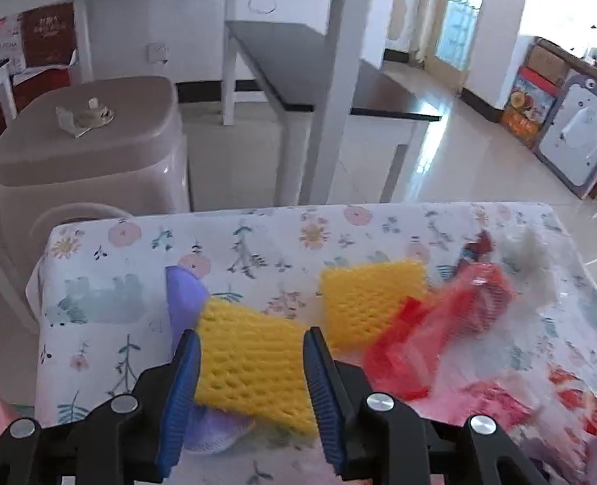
How far does the red plastic bag at pixel (x=427, y=337) lie from the point of view of this shot? Round it. Tell me briefly.
Answer:
16 cm or so.
camera-to-beige plastic stool at pixel (x=98, y=150) minus camera-to-point at (x=424, y=332)? Round it. Tell me briefly.
Answer:
19 cm farther.
What's the camera depth reading for the point at (x=119, y=80)? Round it. Tell me briefly.
Answer:
Approximately 50 cm.
Which is further into the scene, the point at (x=324, y=8) or the floral cloth at pixel (x=121, y=320)? Tell me briefly.
Answer:
Looks like the point at (x=324, y=8).
Range to the point at (x=327, y=240)? Round it. Tell me briefly.
Answer:
26 cm from the camera.
